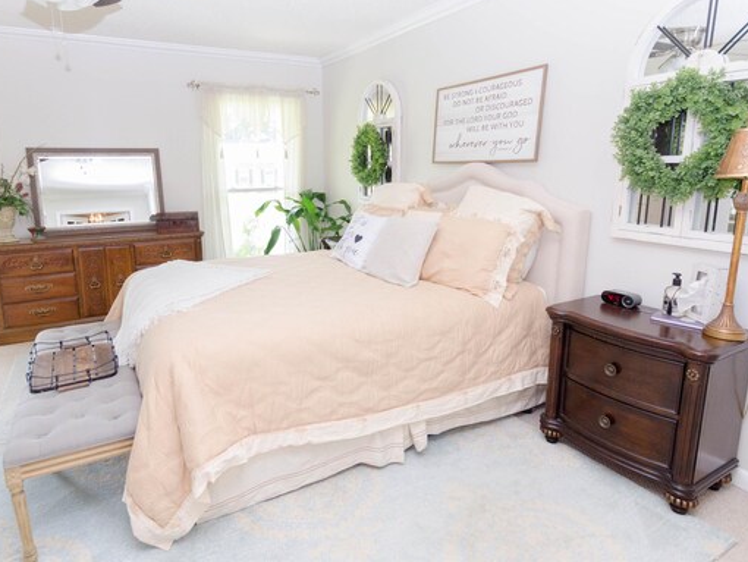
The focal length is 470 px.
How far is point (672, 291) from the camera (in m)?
2.100
